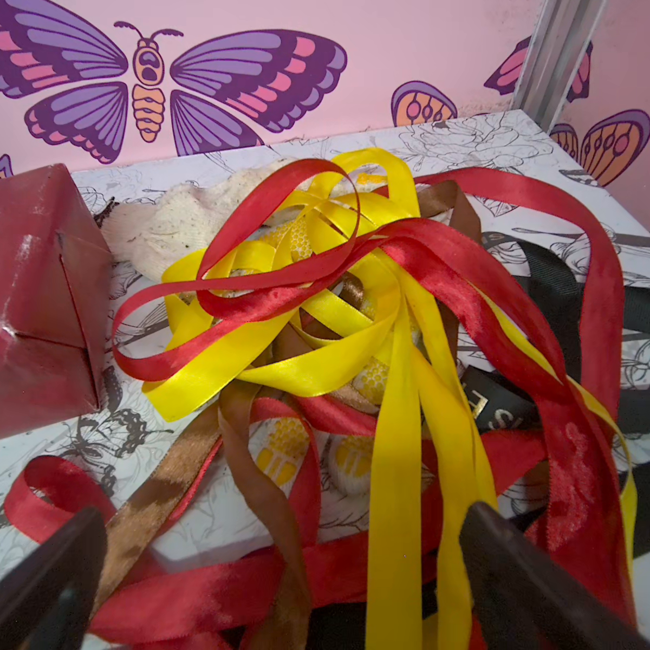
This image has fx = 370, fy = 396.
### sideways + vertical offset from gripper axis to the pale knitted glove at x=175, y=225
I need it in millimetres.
Move the gripper 85 millimetres to the left and 20 millimetres up.

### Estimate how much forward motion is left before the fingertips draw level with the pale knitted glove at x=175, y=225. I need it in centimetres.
22.6 centimetres ahead.

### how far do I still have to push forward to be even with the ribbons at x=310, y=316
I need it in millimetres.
About 134 millimetres.

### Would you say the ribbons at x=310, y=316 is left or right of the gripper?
Confirmed: right.

